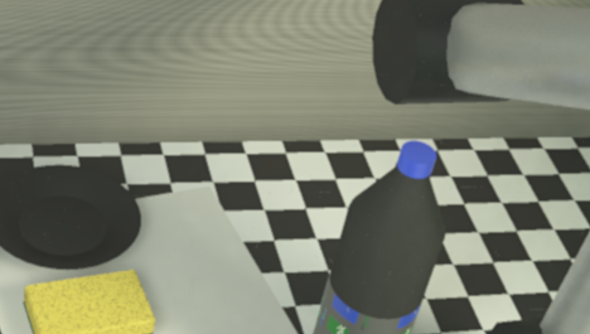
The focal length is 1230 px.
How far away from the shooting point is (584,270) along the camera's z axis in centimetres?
102.2

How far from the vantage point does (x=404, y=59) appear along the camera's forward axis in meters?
1.123

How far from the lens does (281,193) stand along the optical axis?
1.430 metres

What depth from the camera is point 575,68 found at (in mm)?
972

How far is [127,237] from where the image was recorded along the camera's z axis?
51.35 inches

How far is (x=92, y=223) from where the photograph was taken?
4.357ft

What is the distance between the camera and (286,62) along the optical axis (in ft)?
5.294

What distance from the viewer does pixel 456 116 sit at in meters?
1.752

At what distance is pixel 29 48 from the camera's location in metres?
1.505
